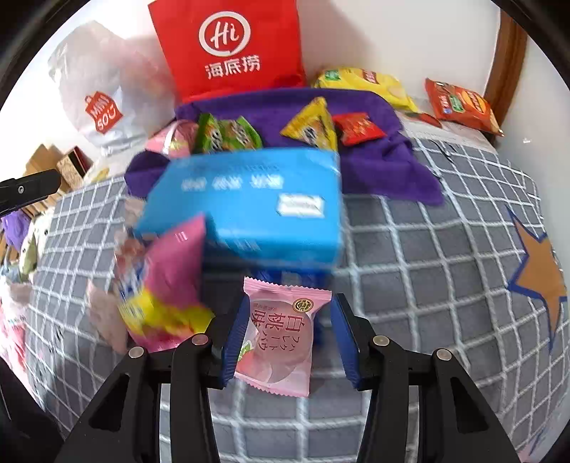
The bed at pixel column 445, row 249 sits 16.5 centimeters from the camera.
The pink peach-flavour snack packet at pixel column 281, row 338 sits 10.4 centimeters from the camera.
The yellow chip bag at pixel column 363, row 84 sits 28.8 centimeters from the camera.
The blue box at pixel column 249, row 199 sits 13.7 centimeters from the camera.
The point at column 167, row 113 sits 32.8 centimeters from the camera.
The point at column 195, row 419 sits 4.0 centimeters from the camera.
